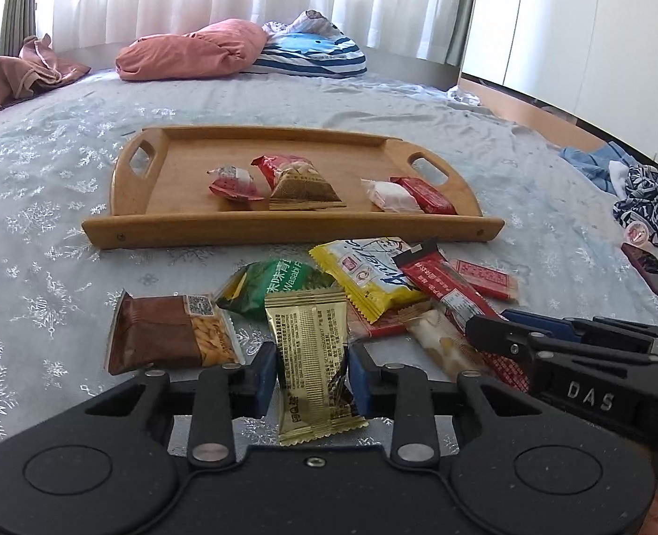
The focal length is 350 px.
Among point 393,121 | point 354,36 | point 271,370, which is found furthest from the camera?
point 354,36

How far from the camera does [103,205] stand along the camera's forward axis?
0.273m

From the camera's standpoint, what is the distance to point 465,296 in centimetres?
20.5

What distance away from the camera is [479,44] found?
4.434 feet

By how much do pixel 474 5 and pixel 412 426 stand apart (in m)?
1.993

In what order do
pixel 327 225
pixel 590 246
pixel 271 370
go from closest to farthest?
pixel 271 370, pixel 327 225, pixel 590 246

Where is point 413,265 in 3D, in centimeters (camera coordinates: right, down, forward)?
(5.8, -0.2, 23.4)

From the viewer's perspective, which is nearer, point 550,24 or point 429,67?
point 550,24

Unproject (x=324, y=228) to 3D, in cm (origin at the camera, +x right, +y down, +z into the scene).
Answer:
(-0.3, -3.0, 27.6)

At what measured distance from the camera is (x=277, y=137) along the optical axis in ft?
1.521

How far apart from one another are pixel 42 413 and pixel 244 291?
134 millimetres

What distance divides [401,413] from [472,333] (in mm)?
122

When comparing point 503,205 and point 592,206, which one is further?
point 592,206

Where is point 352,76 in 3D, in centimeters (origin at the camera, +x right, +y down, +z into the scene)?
(10.2, -78.6, 129.2)

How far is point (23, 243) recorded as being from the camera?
207 millimetres

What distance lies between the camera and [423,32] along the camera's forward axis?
153.9 cm

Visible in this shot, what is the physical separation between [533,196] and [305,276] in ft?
1.516

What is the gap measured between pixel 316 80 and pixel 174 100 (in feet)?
1.971

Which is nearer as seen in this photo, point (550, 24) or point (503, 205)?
point (503, 205)

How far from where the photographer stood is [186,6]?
120.6cm

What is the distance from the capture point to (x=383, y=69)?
5.370 feet

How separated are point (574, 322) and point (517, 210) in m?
0.300

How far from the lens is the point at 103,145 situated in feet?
1.242
